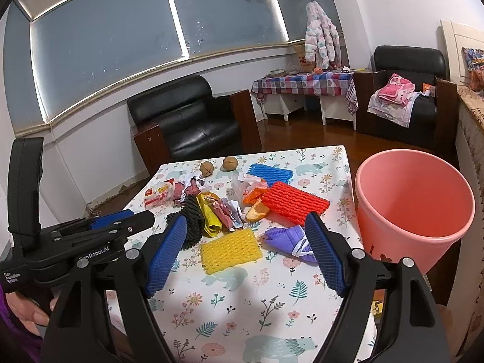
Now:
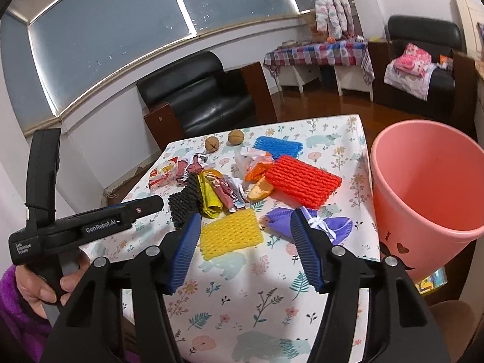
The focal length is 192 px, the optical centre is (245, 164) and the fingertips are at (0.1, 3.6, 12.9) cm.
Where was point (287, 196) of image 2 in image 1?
[281, 217]
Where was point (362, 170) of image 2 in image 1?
[348, 195]
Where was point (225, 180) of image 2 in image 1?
[223, 202]
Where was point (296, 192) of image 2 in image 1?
[290, 213]
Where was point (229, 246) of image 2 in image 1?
[230, 261]
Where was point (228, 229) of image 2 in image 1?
[229, 246]
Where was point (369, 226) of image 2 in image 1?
[355, 241]
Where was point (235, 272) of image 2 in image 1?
[238, 284]
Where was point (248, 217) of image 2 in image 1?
[247, 235]
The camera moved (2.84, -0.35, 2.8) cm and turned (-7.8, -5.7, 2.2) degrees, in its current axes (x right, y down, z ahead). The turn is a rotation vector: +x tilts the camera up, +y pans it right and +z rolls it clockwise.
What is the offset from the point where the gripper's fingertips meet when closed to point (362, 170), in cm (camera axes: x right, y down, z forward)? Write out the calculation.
Match in image 1: (348, 195)
Lens distortion: too large to triangulate
Depth: about 23.1 cm
Right of the camera: about 16.3 cm
Down from the camera: about 0.9 cm
Offset = (right, down, depth) - fingertips = (16.3, 0.9, 23.1) - (0.1, 3.6, 12.9) = (16.2, -2.7, 10.2) cm
Between the fingers? no
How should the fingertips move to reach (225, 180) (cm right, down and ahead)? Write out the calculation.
Match in image 1: (223, 202)
Lens distortion: small
Corrected for the turn = (223, 202) rotated by (7.8, 5.7, -2.2) degrees = (243, 176)
Disparity in x = 243 - 225 = 18 px
Pixels from centre = 243 - 245 = -2 px
Depth = (focal length * move right - pixels from centre * move ahead) / disparity = (192 * 2.84 - (-2) * 2.8) / 18 = (545.28 - (-5.6)) / 18 = 550.88 / 18 = 30.6 cm
Right of the camera = (x - centre x) * depth / focal length = (225 - 245) * 30.6 / 192 = -3.2 cm
Down from the camera = (y - centre y) * depth / focal length = (180 - 164) * 30.6 / 192 = 2.6 cm
Offset = (right, down, depth) - fingertips = (-3.2, 2.6, 30.6) - (0.1, 3.6, 12.9) = (-3.3, -1.0, 17.7) cm
Between the fingers? no
